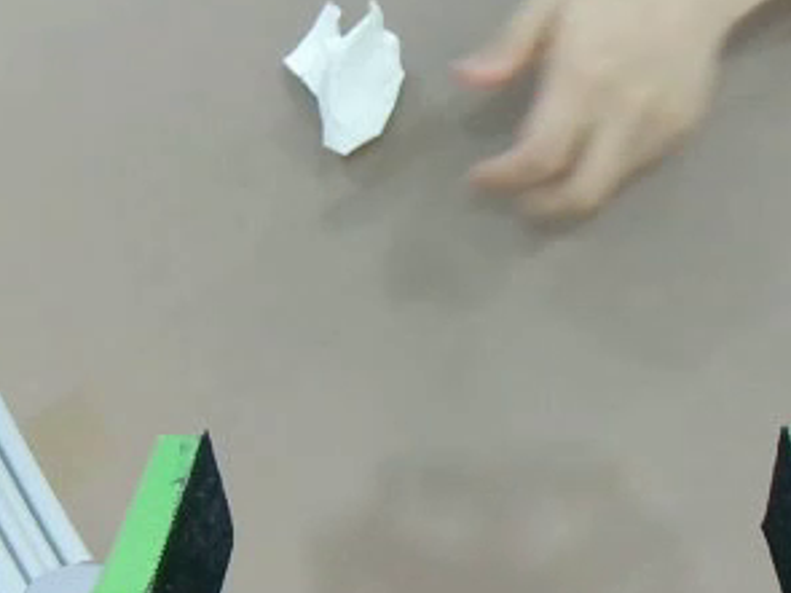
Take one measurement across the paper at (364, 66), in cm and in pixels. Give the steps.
True span: about 5.0 cm
Endpoints: (311, 92), (398, 50)
Span in pixels = sqrt((398 - 311)^2 + (92 - 50)^2) = 97 px
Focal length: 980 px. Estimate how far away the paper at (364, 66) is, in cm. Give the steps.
Depth = focal length * true span / span in pixels = 980 * 5.0 / 97 = 50.5 cm
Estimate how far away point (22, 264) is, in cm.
46.7
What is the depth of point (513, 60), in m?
0.428
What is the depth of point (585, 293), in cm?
46.9
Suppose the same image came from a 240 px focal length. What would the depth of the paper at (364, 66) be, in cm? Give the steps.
Depth = focal length * true span / span in pixels = 240 * 5.0 / 97 = 12.4 cm
